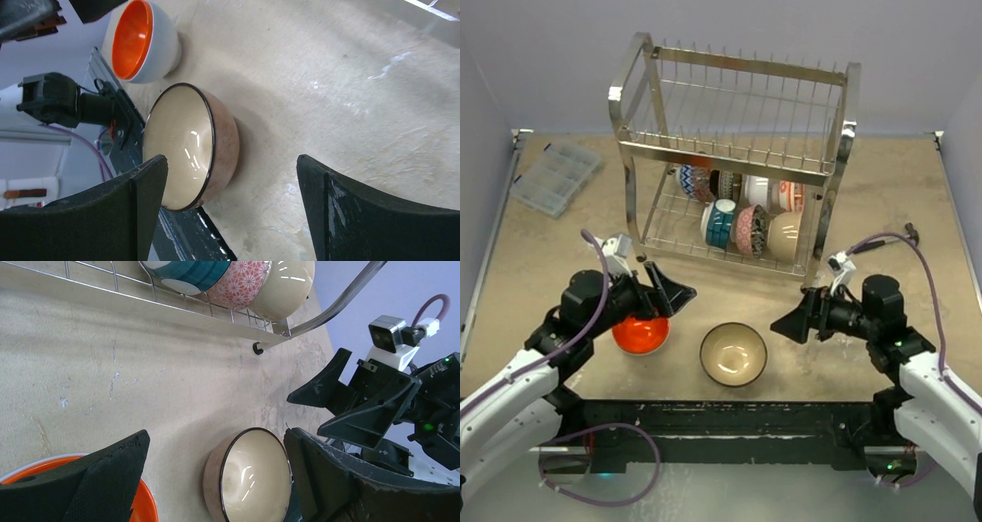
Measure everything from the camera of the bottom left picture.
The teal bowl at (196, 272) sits 15.4 centimetres from the gripper's fingertips.
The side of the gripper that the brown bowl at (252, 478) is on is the right.
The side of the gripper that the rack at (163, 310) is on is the left.
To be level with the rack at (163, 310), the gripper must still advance 13.4 centimetres.
